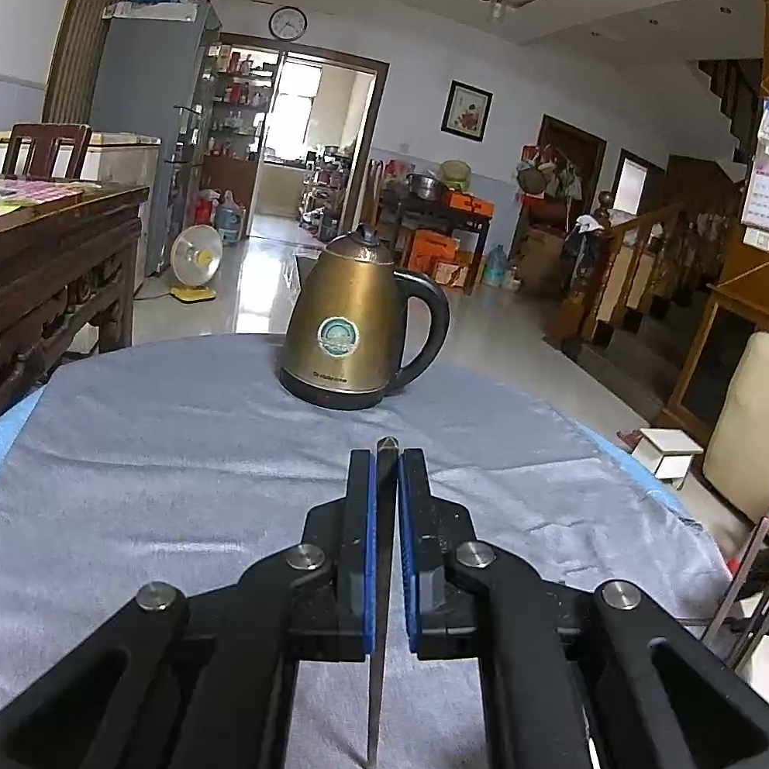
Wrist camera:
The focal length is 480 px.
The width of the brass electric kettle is 0.202 metres.
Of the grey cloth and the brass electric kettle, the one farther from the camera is the brass electric kettle.
